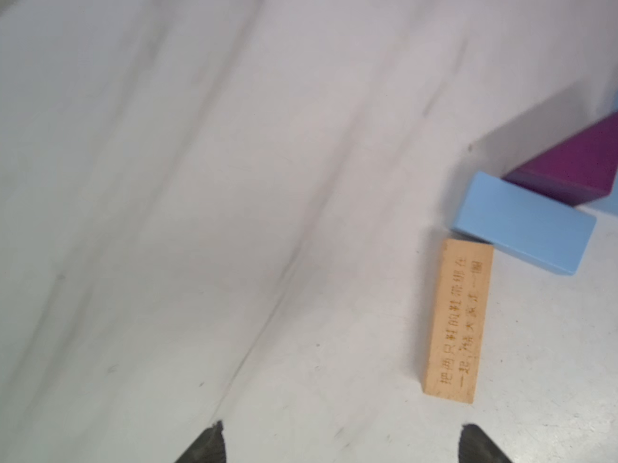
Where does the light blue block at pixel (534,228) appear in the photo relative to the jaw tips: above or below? Above.
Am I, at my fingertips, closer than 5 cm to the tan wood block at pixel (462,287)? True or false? False.
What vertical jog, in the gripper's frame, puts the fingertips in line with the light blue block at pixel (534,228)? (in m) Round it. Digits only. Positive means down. -0.03
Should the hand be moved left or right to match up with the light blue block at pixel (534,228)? right
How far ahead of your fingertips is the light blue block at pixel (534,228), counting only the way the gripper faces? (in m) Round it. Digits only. 0.07
